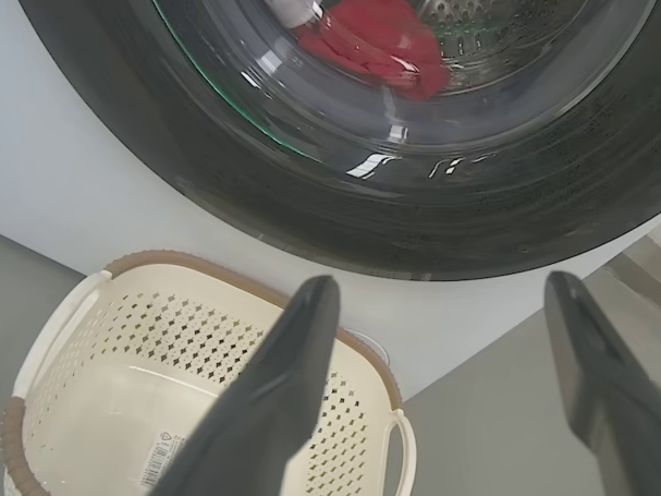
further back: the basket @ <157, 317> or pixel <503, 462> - pixel <503, 462>
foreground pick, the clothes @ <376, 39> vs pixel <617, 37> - pixel <617, 37>
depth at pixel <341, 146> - 39.5 cm
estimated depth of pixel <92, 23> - 34.7 cm
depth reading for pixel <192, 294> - 52.0 cm
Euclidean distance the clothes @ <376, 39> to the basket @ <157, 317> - 32.2 cm
